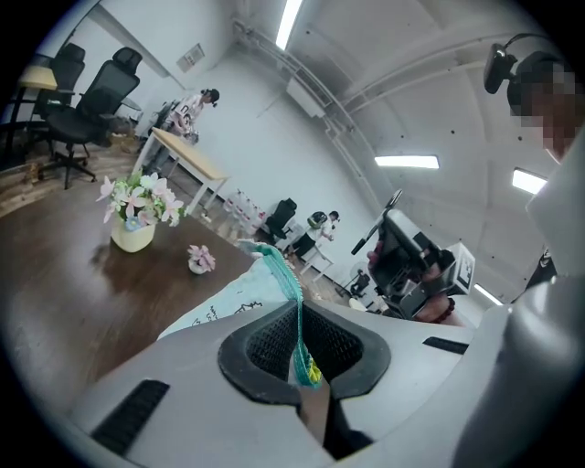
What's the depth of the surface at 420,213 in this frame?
3.437 m
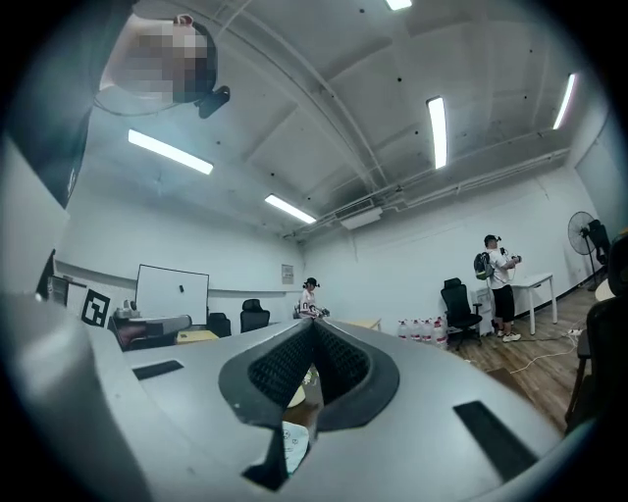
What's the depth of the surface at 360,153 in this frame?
2.408 m
